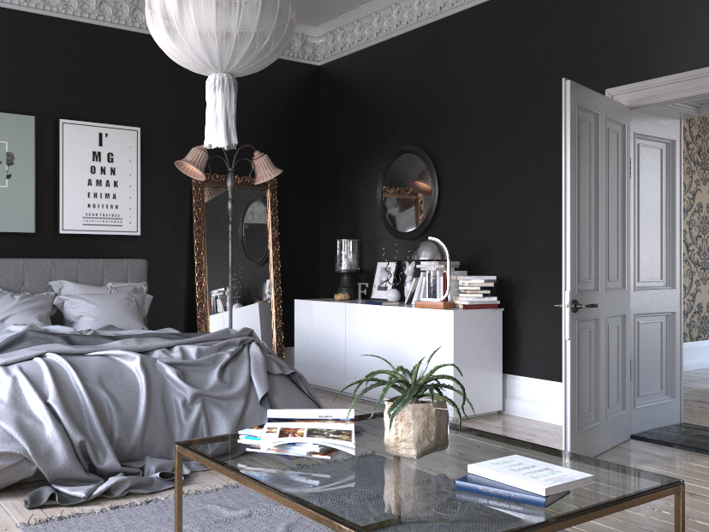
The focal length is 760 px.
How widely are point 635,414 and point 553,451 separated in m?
3.07

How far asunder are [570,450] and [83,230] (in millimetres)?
4819

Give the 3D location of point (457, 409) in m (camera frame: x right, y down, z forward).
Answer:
(0.36, 0.50, 2.62)

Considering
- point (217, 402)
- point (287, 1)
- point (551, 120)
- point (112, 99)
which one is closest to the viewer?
point (287, 1)

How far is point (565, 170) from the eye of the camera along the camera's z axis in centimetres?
460

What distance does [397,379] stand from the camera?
265cm

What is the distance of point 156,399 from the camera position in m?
4.68

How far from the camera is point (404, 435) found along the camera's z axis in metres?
2.64

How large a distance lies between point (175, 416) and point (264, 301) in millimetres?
3454

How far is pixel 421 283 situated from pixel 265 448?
14.1 feet

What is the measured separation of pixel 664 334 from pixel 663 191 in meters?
1.09

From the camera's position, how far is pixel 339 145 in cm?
838

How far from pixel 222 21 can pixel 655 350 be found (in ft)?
13.1

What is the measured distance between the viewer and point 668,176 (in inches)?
228

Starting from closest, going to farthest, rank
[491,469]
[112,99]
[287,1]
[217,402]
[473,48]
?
1. [491,469]
2. [287,1]
3. [217,402]
4. [473,48]
5. [112,99]

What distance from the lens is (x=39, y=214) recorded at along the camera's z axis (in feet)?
22.8

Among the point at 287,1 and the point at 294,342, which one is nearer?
the point at 287,1

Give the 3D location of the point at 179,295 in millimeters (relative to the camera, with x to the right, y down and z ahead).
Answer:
(-1775, 295, 7719)

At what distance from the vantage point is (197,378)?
4.90 m

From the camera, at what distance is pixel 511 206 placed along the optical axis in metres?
6.32

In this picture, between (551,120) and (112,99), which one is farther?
(112,99)

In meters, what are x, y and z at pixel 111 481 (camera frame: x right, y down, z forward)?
(-1.28, 1.14, 4.03)
